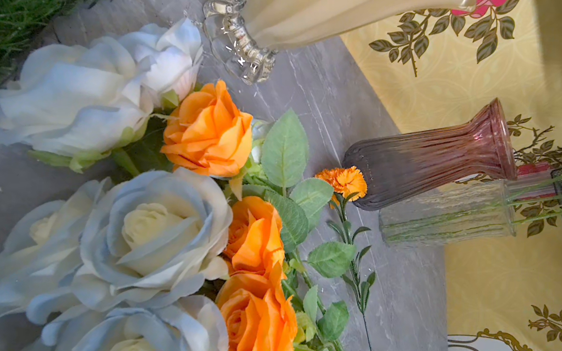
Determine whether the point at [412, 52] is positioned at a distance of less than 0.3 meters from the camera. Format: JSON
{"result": false}
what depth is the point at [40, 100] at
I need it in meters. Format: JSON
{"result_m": 0.161}
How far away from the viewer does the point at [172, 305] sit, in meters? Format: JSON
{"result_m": 0.153}
